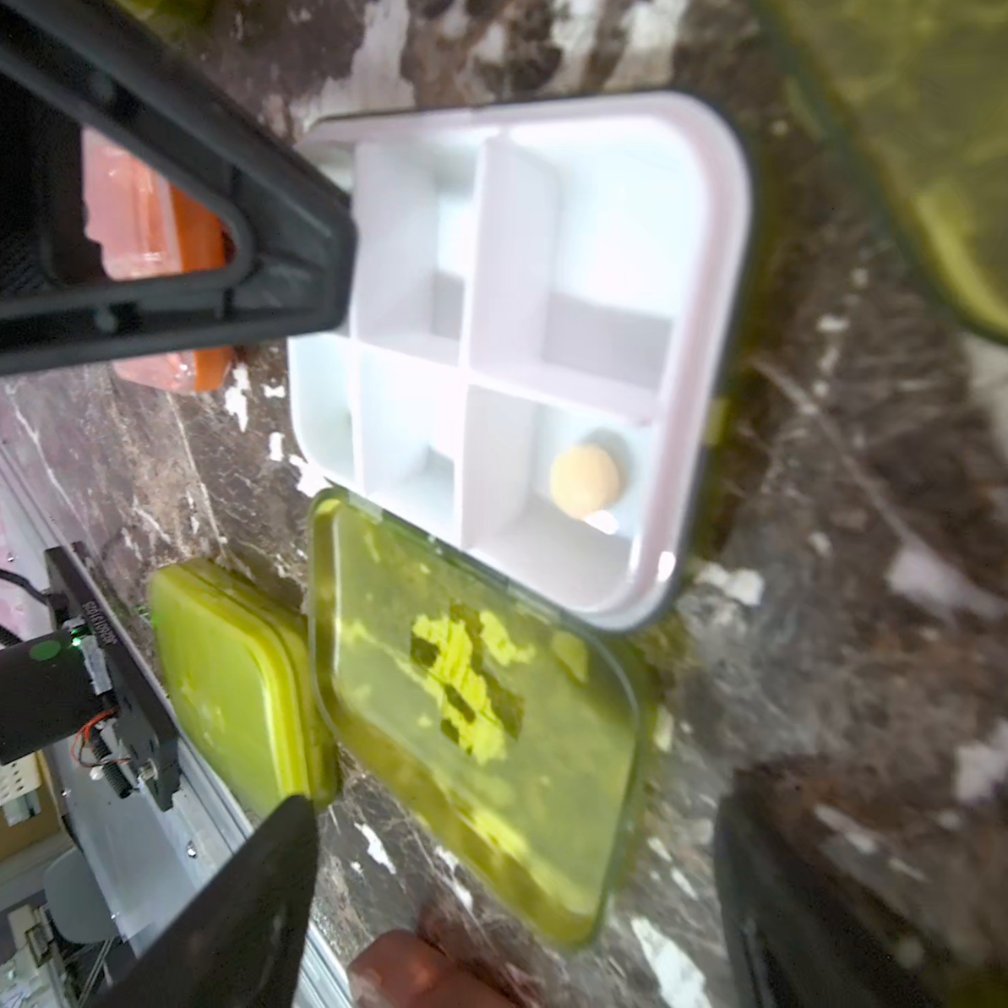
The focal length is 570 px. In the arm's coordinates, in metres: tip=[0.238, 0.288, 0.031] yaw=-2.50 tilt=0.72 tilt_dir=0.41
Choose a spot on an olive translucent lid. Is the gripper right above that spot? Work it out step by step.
Olive translucent lid: pixel (492, 710)
Spot straight below the gripper: (593, 745)
Gap right in the picture ≈ -0.027 m
Gap up in the picture ≈ -0.006 m, after correcting for the viewing angle (in raw pixels, the point is above the landing spot)
Picture right, in the arm's axes = (cos(yaw), sin(yaw)) = (cos(-2.50), sin(-2.50)) = (-0.801, -0.598)
Picture up, in the arm's axes = (-sin(yaw), cos(yaw)) = (0.598, -0.801)
Move = gap right × picture right + gap up × picture up = -0.027 × (-0.801, -0.598) + (-0.006) × (0.598, -0.801) = (0.018, 0.021) m
New position = tip + move = (0.238, 0.288) + (0.018, 0.021) = (0.256, 0.309) m
Distance to move = √(0.018² + 0.021²) = 0.028 m
Lined up (within 0.02 m)? 0.028 ≥ 0.02, so no
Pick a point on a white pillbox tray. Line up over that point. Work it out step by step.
White pillbox tray: pixel (553, 224)
Spot straight below the gripper: (593, 745)
Gap right in the picture ≈ -0.008 m
Gap up in the picture ≈ 0.088 m
Picture right, in the arm's axes = (cos(yaw), sin(yaw)) = (cos(-2.50), sin(-2.50)) = (-0.801, -0.598)
Picture up, in the arm's axes = (-sin(yaw), cos(yaw)) = (0.598, -0.801)
Move = gap right × picture right + gap up × picture up = -0.008 × (-0.801, -0.598) + 0.088 × (0.598, -0.801) = (0.059, -0.066) m
New position = tip + move = (0.238, 0.288) + (0.059, -0.066) = (0.297, 0.222) m
Distance to move = √(0.059² + (-0.066)²) = 0.089 m
Already lined up (within 0.02 m)? 0.089 ≥ 0.02, so no
